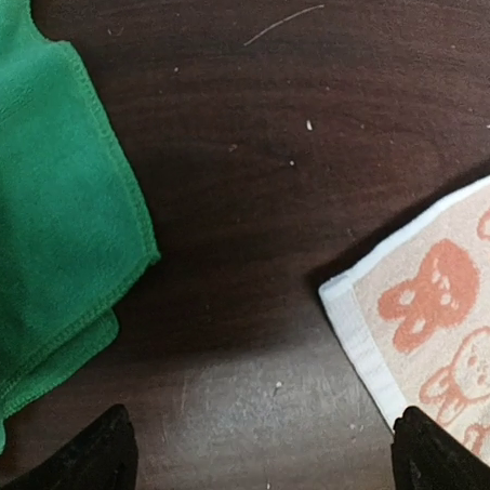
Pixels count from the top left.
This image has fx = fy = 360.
Query: With x growing to the right, is centre_x minus the orange towel at pixel x=464, y=321's x greater than zero?
A) yes B) no
Result: B
Query: Is it false that the orange towel at pixel x=464, y=321 sits left of the photo's centre?
A) no B) yes
Result: B
